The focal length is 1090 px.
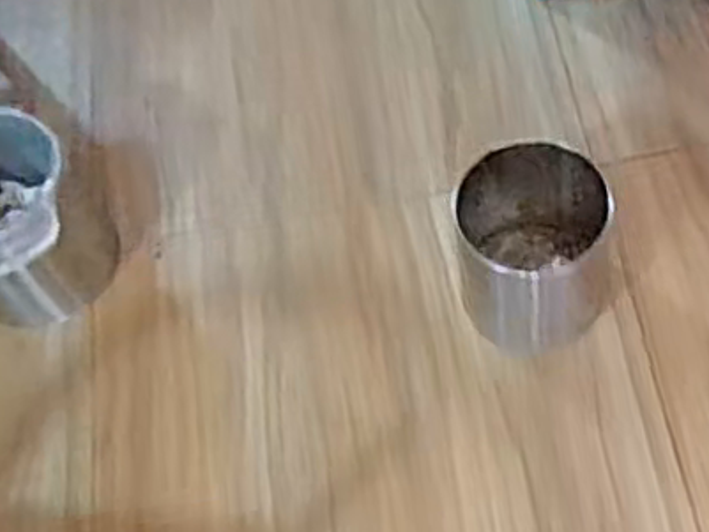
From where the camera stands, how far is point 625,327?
1524mm

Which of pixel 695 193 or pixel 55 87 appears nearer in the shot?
pixel 695 193

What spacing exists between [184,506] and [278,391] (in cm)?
18.7

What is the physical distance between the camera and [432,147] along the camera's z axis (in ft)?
5.496

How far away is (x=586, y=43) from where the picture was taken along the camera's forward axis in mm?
1749

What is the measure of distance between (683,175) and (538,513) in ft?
1.823

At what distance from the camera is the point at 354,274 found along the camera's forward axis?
1.612m

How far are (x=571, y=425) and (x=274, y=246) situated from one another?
0.511 m

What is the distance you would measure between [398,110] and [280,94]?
0.192 m

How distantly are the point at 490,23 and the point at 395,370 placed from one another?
2.025ft

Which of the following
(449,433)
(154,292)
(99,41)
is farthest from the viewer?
(99,41)

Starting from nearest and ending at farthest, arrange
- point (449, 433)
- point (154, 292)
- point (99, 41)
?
point (449, 433) < point (154, 292) < point (99, 41)

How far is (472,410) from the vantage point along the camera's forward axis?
4.931 feet

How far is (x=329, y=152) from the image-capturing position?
1.705 metres

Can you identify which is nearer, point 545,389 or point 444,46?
point 545,389

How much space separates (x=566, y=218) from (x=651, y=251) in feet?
0.598

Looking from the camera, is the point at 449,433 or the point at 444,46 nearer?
the point at 449,433

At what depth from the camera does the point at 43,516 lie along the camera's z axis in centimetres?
153.9

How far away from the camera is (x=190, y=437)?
1.553 m

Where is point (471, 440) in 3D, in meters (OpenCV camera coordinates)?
(0.163, 0.235, 1.481)

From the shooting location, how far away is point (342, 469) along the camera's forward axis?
149.4 centimetres

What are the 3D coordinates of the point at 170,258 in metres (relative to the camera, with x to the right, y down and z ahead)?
(-0.254, -0.013, 1.681)

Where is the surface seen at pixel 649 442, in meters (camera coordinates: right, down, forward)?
(0.402, 0.241, 1.447)
